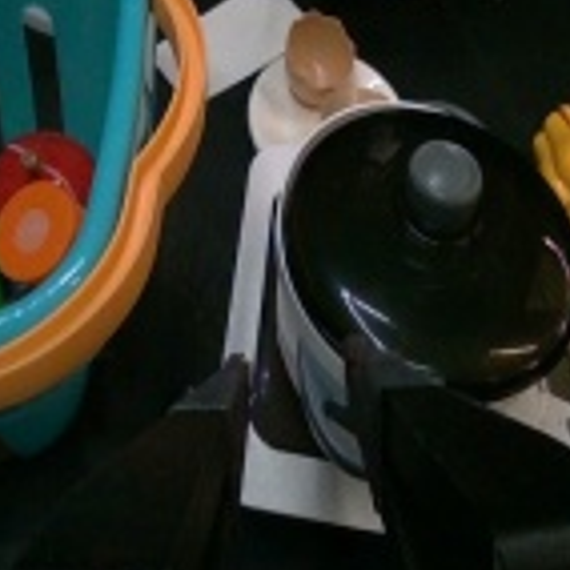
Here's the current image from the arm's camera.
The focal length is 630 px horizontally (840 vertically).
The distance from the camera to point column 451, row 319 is 22 centimetres.
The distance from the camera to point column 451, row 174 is 22 centimetres.
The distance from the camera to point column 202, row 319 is 33 centimetres.
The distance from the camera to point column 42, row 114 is 33 centimetres.
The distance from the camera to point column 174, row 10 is 23 centimetres.
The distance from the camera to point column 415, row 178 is 22 centimetres.
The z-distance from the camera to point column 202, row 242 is 35 centimetres.
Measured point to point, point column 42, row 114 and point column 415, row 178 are 20 centimetres apart.
